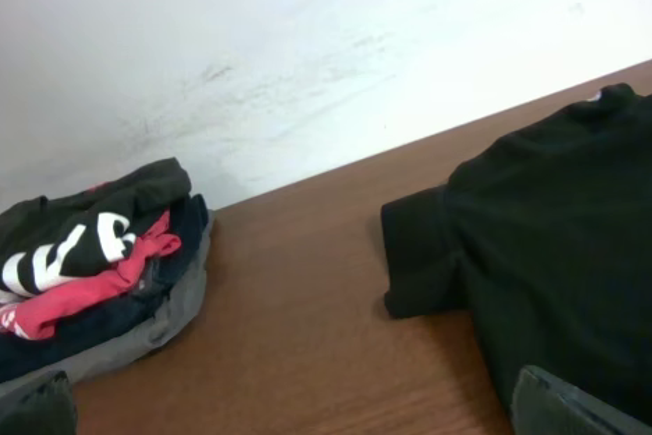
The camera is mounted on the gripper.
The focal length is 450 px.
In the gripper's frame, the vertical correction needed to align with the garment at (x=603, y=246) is 3.2 in down.
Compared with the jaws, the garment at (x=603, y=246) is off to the right.
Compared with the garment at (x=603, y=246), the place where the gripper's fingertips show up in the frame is lower.
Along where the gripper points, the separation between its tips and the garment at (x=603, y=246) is 8.7 in.
